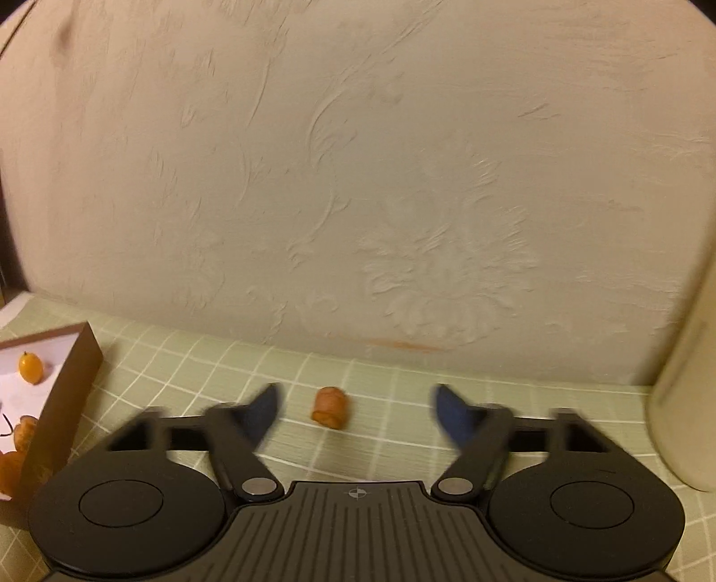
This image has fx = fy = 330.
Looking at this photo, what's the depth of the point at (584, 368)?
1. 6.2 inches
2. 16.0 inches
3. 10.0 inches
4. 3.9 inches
3.
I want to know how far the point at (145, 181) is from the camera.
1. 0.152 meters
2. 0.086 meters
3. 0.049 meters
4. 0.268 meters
4.
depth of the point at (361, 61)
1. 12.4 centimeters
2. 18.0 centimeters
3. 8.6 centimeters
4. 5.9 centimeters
2.
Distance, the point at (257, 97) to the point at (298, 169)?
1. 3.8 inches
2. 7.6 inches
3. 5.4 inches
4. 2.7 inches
4.
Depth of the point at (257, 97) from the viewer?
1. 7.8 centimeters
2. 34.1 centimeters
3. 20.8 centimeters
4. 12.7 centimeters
3.
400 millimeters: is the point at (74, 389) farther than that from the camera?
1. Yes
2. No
2.
